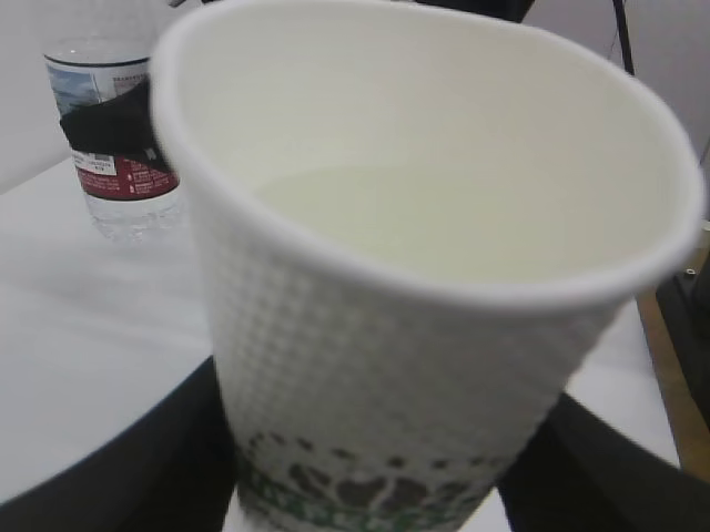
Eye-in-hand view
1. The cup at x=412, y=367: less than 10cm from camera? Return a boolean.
true
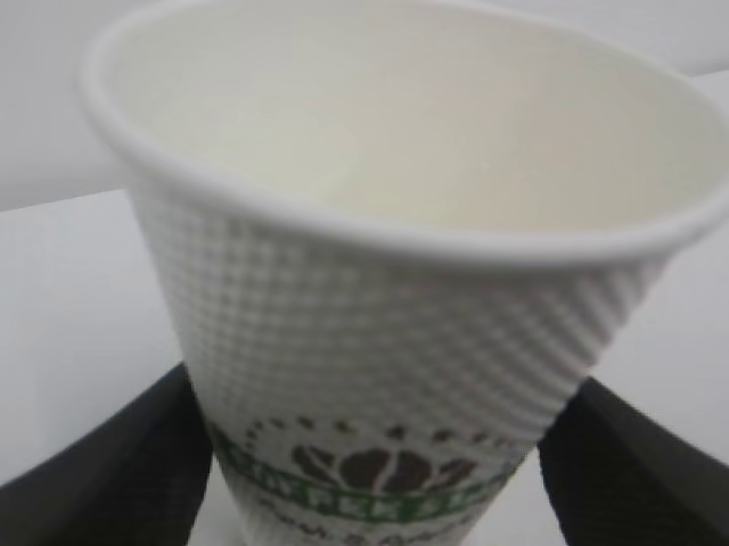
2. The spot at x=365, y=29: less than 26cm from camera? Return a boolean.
true
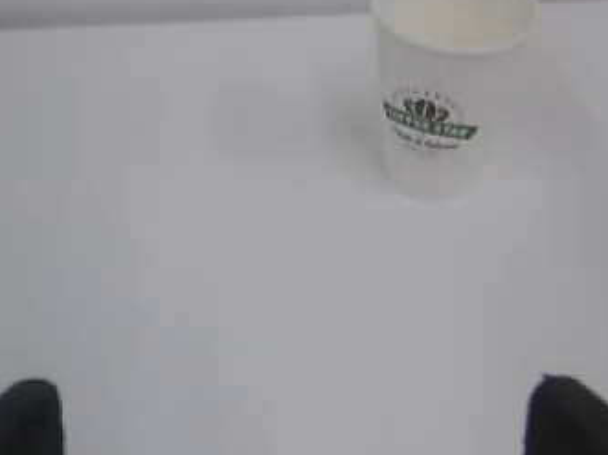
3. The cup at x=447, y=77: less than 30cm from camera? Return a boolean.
false
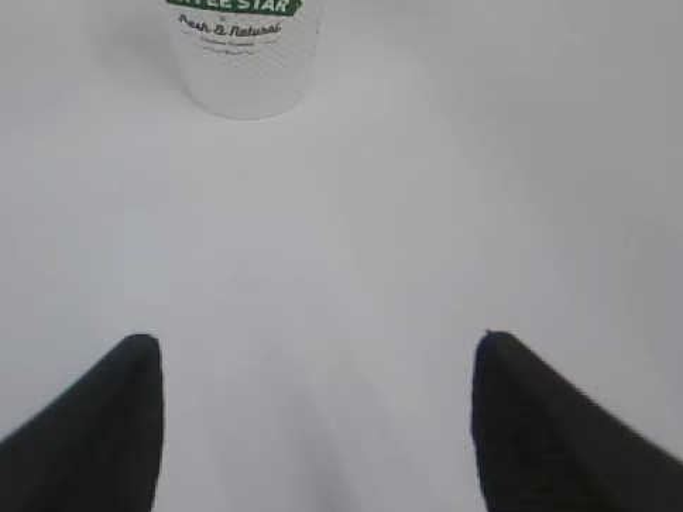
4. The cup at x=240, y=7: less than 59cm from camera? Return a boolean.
true
